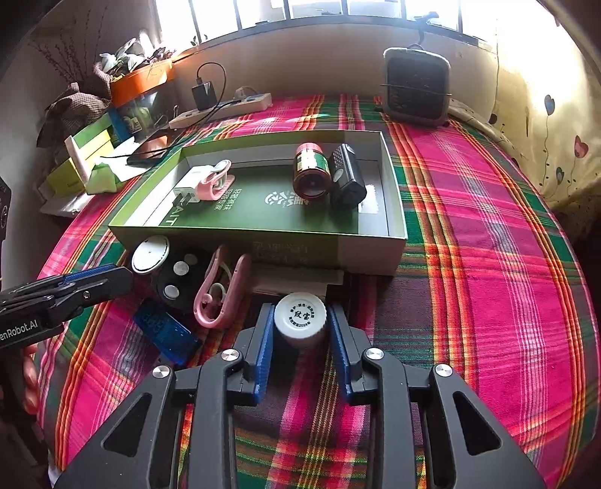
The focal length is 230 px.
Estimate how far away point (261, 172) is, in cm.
23.4
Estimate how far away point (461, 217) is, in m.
0.16
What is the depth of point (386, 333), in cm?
11.8
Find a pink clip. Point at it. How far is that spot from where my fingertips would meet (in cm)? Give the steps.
Where the fingertips would meet: pixel (300, 316), depth ≈ 12.9 cm
Pink clip: pixel (213, 313), depth ≈ 12.8 cm
Forward = object depth - fingertip depth = 12.8 - 12.9 = -0.1 cm
Right of the fingertips ≈ -5.2 cm
Down from the fingertips ≈ -0.1 cm
Total distance = √(forward² + right² + down²) = √((-0.1)² + (-5.2)² + (-0.1)²) = 5.2 cm
